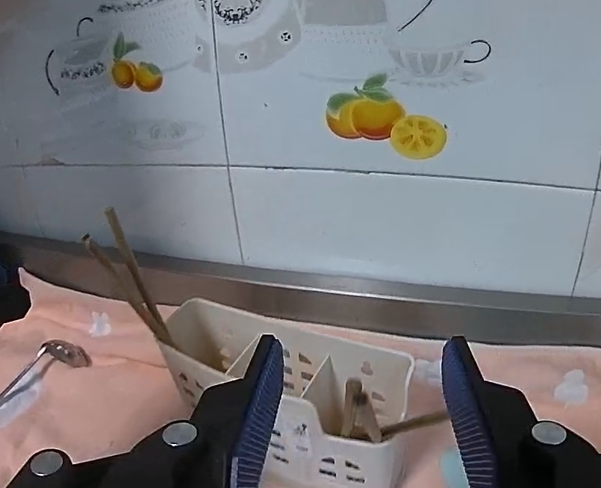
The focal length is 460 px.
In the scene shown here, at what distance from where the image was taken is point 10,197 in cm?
57.4

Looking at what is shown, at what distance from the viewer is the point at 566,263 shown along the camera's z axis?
36.1 cm

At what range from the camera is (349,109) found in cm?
36.3

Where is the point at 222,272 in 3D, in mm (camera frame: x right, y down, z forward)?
(-81, 30, 474)

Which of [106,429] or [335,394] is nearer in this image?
[335,394]

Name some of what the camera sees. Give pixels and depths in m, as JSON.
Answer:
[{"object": "white utensil caddy", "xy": [331, 450], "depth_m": 0.301}]

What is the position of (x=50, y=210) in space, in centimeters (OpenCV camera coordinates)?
(-33.8, -4.3, 55.3)

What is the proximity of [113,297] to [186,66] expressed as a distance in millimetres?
301

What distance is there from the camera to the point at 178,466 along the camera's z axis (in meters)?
0.07

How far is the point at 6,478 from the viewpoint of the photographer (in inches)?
14.25

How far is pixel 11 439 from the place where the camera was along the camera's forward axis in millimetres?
399

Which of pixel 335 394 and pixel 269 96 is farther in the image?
pixel 269 96

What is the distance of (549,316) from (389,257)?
0.16m

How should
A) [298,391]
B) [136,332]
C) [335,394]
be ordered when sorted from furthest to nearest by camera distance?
[136,332] > [298,391] > [335,394]

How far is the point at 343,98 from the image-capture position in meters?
0.36

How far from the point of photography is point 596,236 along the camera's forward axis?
34.0 cm

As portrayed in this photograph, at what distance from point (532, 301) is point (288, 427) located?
0.801 ft

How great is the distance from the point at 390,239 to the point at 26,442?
0.44 metres
